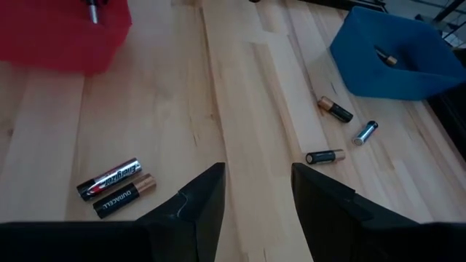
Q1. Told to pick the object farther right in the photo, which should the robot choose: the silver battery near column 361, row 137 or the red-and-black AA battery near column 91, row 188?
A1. The silver battery.

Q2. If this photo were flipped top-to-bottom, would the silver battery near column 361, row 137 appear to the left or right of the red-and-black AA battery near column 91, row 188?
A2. Right.

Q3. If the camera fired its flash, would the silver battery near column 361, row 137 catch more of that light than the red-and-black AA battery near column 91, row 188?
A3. No.

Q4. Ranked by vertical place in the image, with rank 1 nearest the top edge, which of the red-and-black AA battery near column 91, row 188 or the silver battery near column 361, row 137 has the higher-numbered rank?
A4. The red-and-black AA battery.

